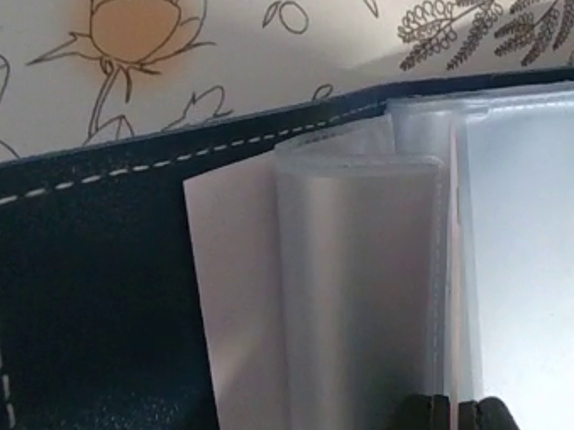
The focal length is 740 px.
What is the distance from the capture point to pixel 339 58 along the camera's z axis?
5.04 inches

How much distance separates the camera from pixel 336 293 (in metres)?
0.106

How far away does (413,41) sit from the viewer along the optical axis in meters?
0.133

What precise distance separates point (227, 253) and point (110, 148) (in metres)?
0.023

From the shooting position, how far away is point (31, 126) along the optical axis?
11.2 centimetres

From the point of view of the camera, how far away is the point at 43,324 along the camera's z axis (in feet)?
0.364

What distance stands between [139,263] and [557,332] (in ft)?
0.251

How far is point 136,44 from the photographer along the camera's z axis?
115mm

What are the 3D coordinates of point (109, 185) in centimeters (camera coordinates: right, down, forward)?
(-2.5, -0.4, 11.2)

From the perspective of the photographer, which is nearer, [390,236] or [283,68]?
[390,236]

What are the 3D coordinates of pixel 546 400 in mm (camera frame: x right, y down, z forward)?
(50, 36, 136)

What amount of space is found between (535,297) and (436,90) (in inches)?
1.68

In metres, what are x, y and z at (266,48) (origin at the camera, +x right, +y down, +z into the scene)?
(-0.003, -0.028, 0.123)

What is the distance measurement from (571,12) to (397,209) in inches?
3.00

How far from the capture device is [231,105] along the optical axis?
12.2 centimetres

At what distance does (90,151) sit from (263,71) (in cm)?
3.0

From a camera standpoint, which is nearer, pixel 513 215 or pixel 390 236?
pixel 390 236

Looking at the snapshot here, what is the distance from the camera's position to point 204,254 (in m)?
0.117

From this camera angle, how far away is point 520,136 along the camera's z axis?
0.123 metres

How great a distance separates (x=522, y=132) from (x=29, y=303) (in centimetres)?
8.1

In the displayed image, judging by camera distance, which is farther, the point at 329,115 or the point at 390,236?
the point at 329,115
